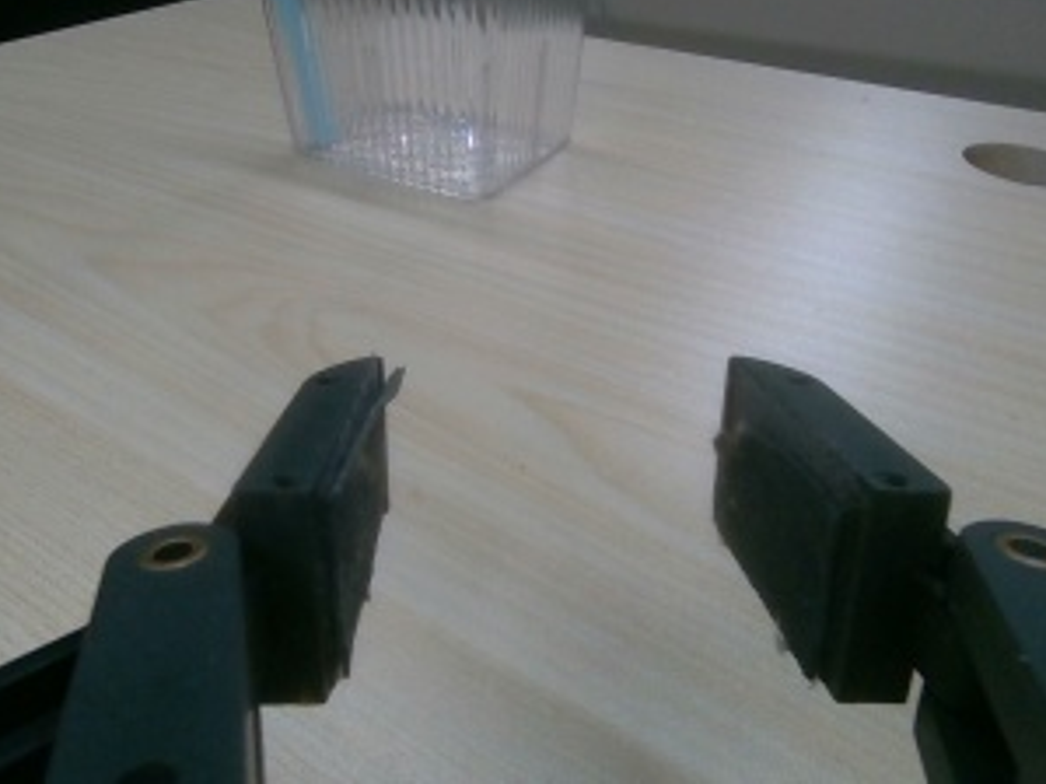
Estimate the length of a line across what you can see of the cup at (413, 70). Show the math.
Physical size ≈ 12.0 cm
Endpoints: (281, 70), (575, 70)
Apparent size = 575 - 281 = 294 px
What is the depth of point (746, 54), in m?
1.694
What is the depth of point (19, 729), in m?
0.061
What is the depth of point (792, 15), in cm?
159.6
